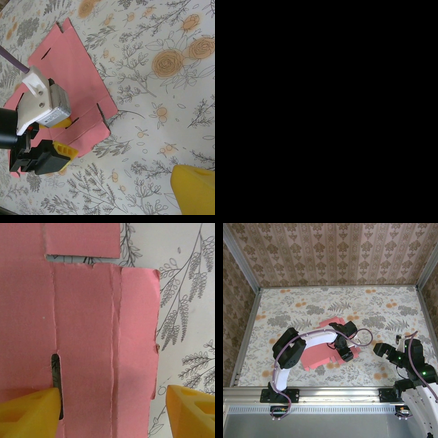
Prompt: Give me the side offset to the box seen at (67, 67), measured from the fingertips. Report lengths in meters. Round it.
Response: 0.03 to the left

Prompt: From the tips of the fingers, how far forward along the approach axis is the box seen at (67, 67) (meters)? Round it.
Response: 0.30

